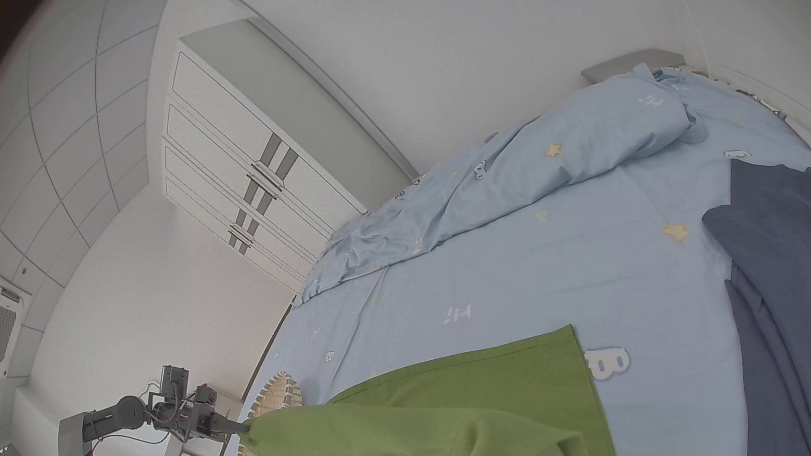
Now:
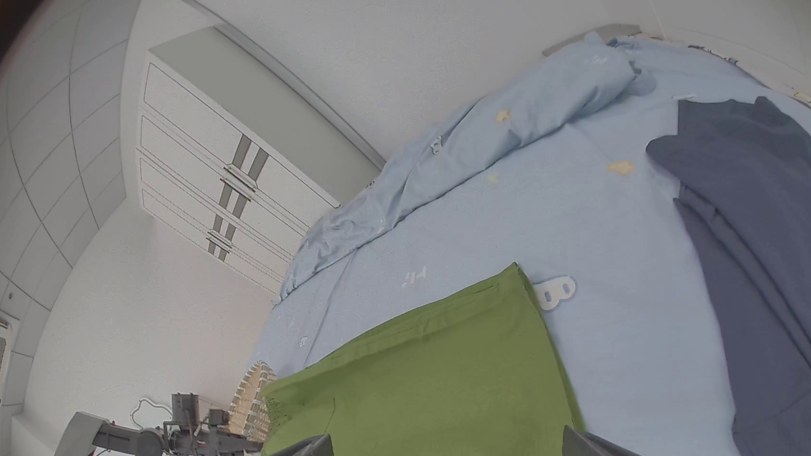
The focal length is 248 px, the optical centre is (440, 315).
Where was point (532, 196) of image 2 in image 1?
[585, 248]
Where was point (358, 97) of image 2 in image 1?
[392, 103]
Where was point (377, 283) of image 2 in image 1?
[414, 312]
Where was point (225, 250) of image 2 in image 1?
[246, 245]
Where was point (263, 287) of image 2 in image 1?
[282, 283]
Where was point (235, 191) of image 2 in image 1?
[261, 188]
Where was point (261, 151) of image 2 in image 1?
[290, 151]
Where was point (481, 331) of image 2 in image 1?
[533, 391]
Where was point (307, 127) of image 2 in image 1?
[338, 129]
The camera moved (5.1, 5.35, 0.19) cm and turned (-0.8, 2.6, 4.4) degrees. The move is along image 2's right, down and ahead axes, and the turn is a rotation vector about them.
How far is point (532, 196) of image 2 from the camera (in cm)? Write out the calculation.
Match in image 1: (585, 248)
Lens distortion: too large to triangulate
Depth: about 31.6 cm
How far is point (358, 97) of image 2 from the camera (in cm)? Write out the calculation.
Match in image 1: (392, 103)
Lens distortion: too large to triangulate
Depth: about 111.1 cm
